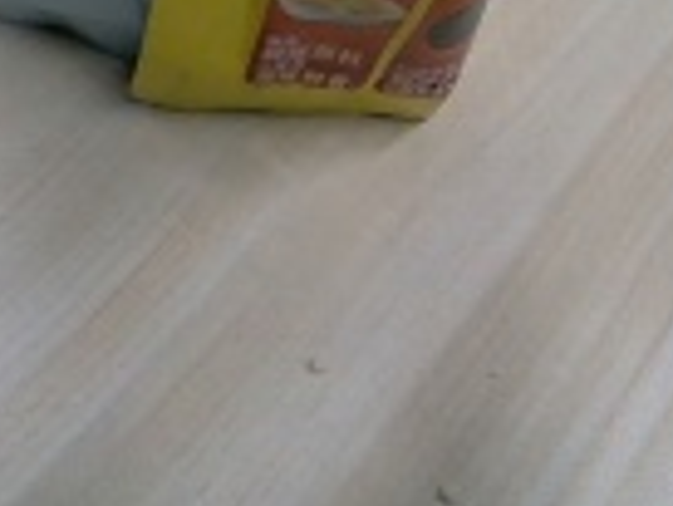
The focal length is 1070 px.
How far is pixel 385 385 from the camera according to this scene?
141mm

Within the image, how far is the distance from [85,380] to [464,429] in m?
0.049

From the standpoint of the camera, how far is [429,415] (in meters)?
0.140

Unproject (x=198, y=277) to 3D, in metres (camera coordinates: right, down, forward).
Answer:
(-0.019, 0.003, 0.142)

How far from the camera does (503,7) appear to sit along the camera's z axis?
0.182 m

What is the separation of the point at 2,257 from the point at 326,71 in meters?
0.051

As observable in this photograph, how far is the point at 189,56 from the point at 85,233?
0.091 ft

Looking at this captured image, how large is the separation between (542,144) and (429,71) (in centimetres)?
2.6

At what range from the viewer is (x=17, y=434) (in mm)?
125

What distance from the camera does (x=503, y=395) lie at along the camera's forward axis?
5.66 inches

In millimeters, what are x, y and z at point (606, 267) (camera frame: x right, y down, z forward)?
(38, 2, 159)

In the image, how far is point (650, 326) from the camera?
0.155 meters

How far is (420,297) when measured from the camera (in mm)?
149

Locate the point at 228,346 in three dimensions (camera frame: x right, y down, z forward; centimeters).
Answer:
(-1.4, 1.2, 13.8)

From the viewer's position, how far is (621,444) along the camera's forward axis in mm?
144

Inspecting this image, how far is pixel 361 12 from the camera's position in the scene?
0.468 ft

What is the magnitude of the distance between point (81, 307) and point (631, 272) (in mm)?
79
